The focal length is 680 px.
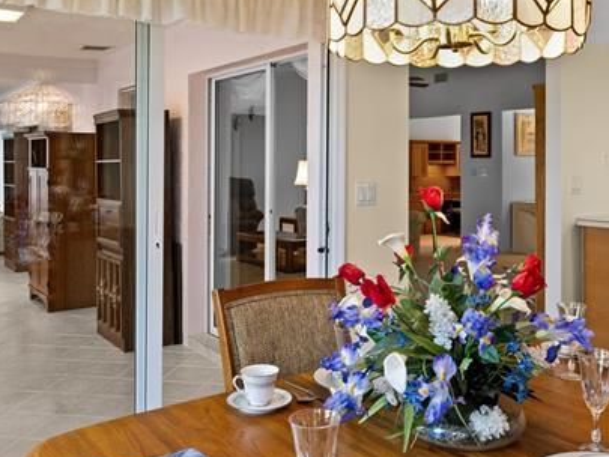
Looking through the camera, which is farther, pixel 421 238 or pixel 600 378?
pixel 421 238

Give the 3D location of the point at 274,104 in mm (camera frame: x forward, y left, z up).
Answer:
(3872, 163, 709)

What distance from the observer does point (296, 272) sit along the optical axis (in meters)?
3.96

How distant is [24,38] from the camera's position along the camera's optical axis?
2648 millimetres

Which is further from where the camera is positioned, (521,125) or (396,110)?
(521,125)

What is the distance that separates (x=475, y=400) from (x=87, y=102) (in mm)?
2071

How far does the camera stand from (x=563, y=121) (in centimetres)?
401

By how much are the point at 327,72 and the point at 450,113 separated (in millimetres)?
5074

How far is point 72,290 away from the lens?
2.91 m

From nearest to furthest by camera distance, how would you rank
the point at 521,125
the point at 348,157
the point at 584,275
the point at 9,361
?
the point at 9,361 < the point at 348,157 < the point at 584,275 < the point at 521,125

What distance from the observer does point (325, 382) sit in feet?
5.40

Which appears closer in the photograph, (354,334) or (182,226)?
(354,334)

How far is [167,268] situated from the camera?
4460 millimetres

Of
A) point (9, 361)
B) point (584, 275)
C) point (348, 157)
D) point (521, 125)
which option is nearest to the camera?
point (9, 361)

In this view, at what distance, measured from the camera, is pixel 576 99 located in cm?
407

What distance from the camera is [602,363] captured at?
1339mm

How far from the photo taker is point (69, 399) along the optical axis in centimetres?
284

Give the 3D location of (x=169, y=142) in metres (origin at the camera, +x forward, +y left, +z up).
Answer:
(4.47, 0.87, 0.57)

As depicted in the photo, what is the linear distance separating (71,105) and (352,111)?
4.23ft

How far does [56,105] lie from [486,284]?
205 centimetres

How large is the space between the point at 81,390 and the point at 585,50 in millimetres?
3437

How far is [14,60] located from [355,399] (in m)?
2.06

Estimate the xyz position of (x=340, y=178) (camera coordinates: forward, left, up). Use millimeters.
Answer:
(3289, -182, 246)
